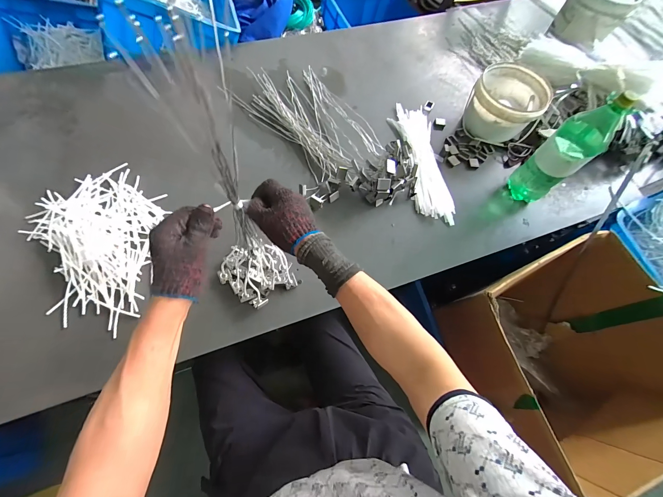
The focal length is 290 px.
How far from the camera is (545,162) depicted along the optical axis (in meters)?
0.758

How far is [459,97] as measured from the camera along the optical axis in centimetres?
109.3

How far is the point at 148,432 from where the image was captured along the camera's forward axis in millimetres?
340

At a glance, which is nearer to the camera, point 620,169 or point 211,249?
point 211,249

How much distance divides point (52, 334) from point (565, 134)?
4.150 ft

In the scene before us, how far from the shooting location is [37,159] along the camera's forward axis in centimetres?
78.1

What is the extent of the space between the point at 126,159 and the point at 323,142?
55.4 centimetres

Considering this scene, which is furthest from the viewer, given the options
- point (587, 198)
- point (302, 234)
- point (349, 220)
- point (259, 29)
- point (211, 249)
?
point (259, 29)

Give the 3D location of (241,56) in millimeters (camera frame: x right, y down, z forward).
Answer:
(-319, -681, 1025)

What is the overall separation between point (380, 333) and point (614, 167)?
125.3 centimetres

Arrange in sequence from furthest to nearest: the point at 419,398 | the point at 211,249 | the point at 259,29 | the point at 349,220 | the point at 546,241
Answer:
the point at 546,241 → the point at 259,29 → the point at 349,220 → the point at 211,249 → the point at 419,398

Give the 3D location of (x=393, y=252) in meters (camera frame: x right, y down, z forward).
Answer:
(0.163, 0.010, 0.763)

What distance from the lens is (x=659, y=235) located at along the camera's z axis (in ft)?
3.517

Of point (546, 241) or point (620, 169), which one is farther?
point (546, 241)

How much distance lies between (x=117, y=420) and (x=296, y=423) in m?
0.315

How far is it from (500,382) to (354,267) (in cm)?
57.3

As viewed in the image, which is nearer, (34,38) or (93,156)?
(93,156)

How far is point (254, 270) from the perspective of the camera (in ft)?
2.205

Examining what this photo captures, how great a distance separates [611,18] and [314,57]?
3.638 feet

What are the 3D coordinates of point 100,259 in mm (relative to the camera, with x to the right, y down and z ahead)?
(-522, 25, 653)

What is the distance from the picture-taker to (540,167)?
769 millimetres

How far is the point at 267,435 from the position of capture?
0.548m

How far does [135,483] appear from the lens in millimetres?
321
